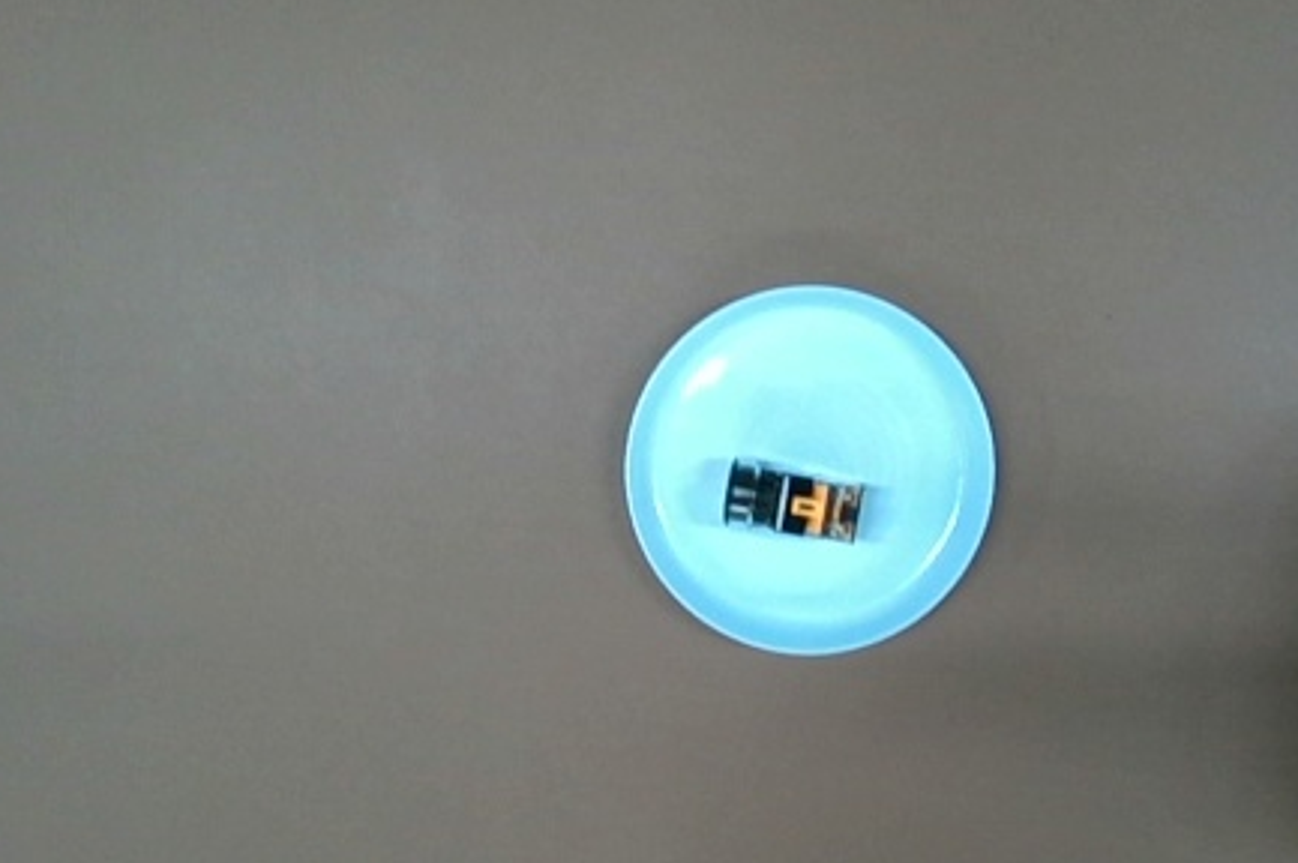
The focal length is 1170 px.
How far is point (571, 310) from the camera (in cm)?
59.9
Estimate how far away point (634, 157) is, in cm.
59.1
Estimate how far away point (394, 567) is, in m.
0.614
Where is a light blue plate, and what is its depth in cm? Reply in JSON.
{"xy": [816, 382], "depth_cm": 59.7}
